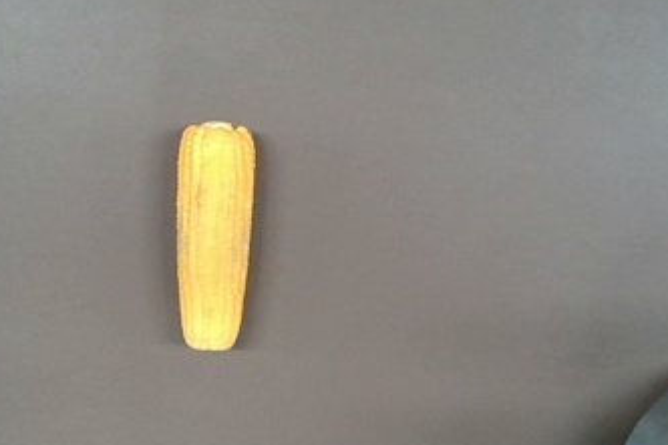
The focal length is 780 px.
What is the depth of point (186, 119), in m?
0.543
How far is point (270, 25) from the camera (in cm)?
52.9
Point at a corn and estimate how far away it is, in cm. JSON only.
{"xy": [216, 152], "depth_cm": 50.2}
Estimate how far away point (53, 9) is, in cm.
53.0
